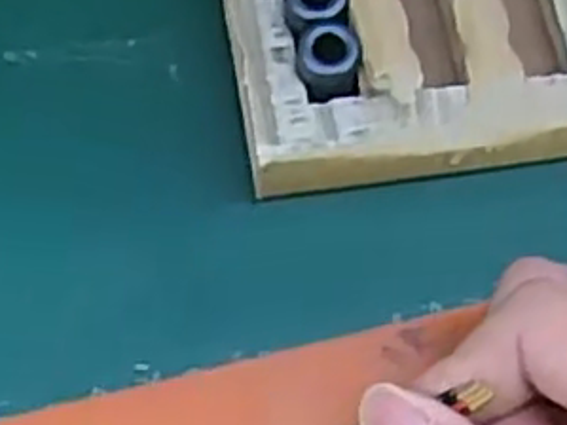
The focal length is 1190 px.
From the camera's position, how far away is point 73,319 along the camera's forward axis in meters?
0.333

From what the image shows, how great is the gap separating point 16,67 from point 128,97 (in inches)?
1.43

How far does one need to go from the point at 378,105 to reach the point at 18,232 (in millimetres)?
110

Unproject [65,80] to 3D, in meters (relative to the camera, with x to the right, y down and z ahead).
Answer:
(-0.067, -0.040, 0.361)

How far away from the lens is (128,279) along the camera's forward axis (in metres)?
0.338

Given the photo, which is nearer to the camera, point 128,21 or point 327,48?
point 327,48

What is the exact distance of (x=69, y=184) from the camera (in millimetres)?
349

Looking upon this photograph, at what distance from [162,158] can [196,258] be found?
0.111 ft

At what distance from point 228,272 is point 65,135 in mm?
65

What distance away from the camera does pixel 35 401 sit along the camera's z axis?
32.5cm

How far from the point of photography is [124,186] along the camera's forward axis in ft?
1.144

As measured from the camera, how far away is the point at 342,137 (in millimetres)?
331

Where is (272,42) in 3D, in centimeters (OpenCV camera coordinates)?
(-0.3, -4.9, 34.1)

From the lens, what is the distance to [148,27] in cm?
36.7

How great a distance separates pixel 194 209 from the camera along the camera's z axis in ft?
1.133

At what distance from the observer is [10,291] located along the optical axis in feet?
1.103

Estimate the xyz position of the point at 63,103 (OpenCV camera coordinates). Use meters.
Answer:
(-0.067, -0.033, 0.358)

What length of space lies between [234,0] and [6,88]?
0.075m

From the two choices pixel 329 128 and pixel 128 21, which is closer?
pixel 329 128

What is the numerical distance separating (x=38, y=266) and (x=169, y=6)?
0.300 ft
